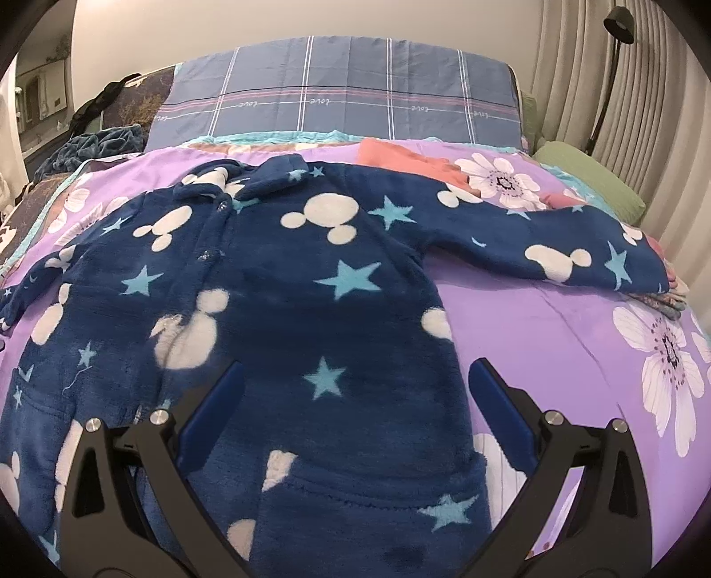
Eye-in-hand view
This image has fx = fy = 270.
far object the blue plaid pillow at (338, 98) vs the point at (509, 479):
The blue plaid pillow at (338, 98).
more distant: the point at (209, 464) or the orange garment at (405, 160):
The orange garment at (405, 160).
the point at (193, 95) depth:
0.723 m.
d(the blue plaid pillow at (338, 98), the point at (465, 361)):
0.943 m.
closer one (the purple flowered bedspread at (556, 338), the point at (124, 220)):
The purple flowered bedspread at (556, 338).
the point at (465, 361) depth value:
0.173 m.
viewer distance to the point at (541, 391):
0.154 m.
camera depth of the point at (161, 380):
0.137 m.
